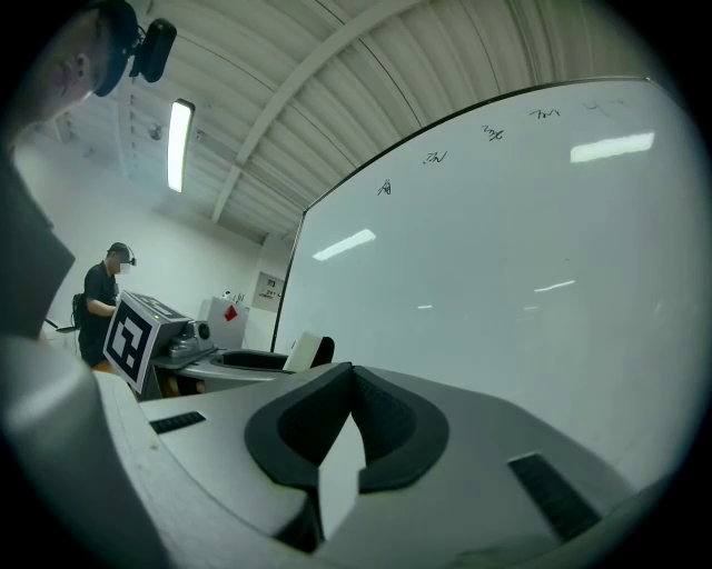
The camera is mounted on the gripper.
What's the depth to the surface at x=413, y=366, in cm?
17.9 cm
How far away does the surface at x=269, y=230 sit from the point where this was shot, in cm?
268.0 cm
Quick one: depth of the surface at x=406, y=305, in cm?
21.1 cm
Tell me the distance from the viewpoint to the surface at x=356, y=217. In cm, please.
35.1 cm
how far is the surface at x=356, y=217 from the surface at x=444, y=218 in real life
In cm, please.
19.4 cm
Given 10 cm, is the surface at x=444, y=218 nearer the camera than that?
no
